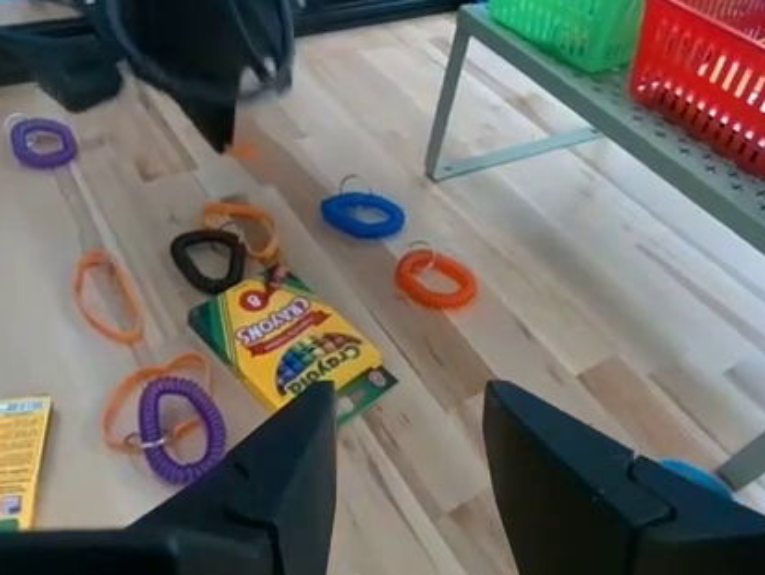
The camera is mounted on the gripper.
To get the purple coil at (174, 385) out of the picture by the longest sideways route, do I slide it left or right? right
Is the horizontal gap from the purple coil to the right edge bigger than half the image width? yes
